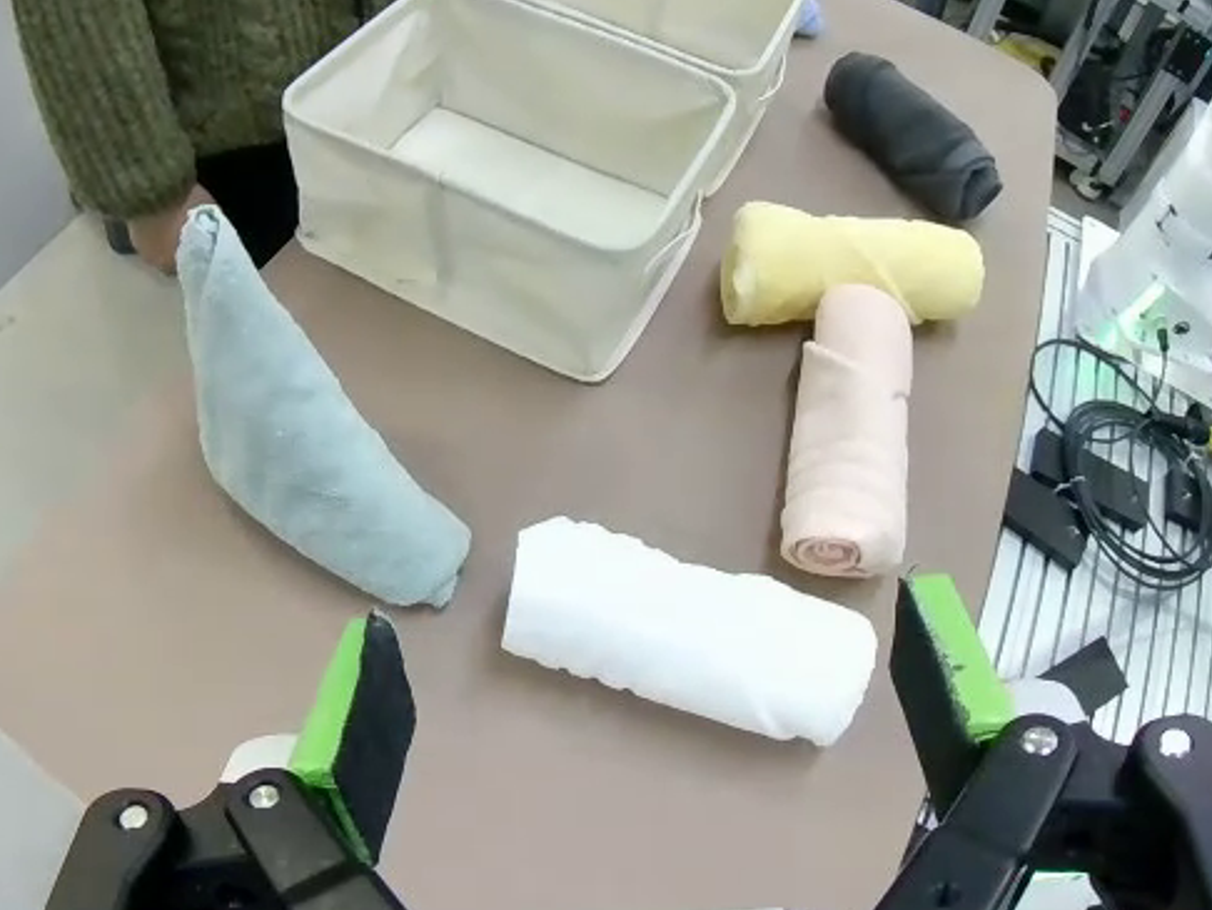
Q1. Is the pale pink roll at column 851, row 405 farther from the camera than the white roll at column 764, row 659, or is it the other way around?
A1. The pale pink roll.

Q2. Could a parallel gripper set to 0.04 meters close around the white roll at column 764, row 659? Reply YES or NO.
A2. NO.

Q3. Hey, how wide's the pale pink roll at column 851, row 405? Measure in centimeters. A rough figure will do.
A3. About 8 centimeters.

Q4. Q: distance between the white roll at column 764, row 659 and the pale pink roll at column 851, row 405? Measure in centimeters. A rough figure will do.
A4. About 19 centimeters.

